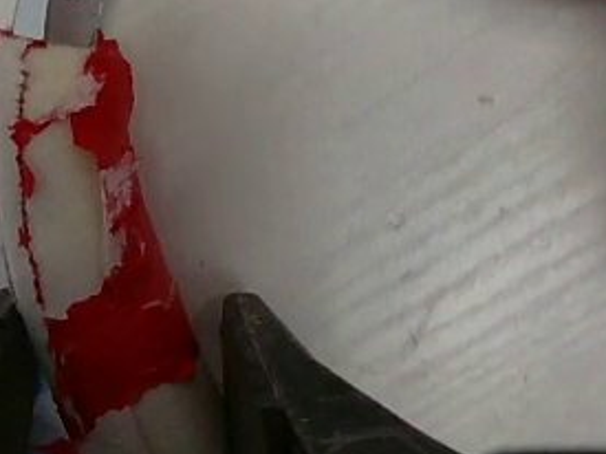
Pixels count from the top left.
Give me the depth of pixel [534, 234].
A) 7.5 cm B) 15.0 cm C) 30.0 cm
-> B
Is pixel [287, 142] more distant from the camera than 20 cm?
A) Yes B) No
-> B
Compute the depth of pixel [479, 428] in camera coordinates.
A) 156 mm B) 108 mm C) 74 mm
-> A
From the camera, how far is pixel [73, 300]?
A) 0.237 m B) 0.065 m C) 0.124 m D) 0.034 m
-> C
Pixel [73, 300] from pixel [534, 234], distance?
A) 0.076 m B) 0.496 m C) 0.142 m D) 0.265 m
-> A
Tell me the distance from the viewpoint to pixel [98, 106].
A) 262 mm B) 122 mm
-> B
